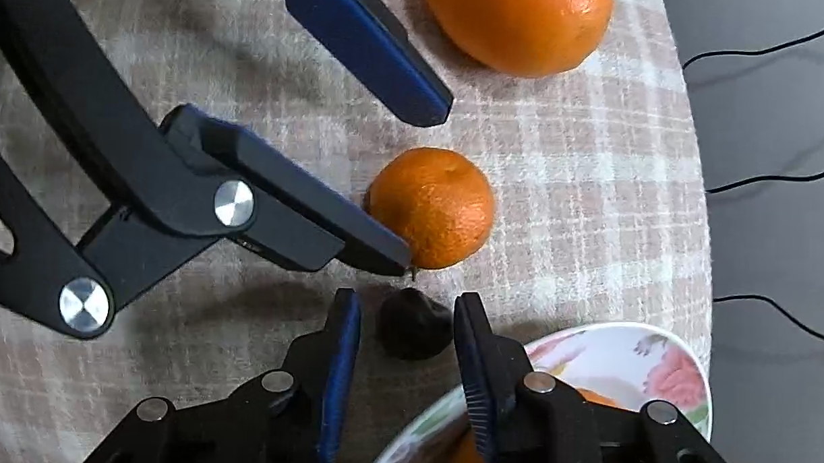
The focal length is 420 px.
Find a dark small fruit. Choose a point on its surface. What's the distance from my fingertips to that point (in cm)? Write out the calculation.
Where the fingertips would meet: pixel (405, 312), depth ~ 12.9 cm
Dark small fruit: pixel (412, 325), depth ~ 12.5 cm
Ahead = object depth - fingertip depth = 12.5 - 12.9 = -0.4 cm
Right of the fingertips ~ 0.2 cm
Down from the fingertips ~ 0.3 cm
Straight-line distance = sqrt(ahead**2 + right**2 + down**2) = sqrt((-0.4)**2 + 0.2**2 + 0.3**2) = 0.5 cm
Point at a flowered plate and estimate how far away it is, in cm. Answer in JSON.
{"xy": [636, 364], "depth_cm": 13.4}
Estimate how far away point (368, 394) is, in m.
0.14
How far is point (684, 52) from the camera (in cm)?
35.1
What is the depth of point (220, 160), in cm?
6.3
